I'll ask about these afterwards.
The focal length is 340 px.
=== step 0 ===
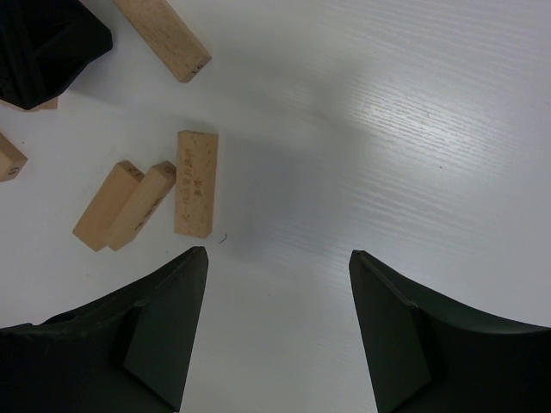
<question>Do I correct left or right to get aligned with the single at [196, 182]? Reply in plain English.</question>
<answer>I'd say left.</answer>
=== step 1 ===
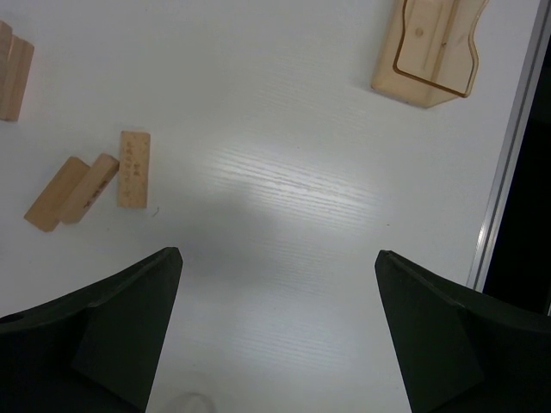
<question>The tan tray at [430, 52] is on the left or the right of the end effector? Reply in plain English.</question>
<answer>Right, that's it.</answer>
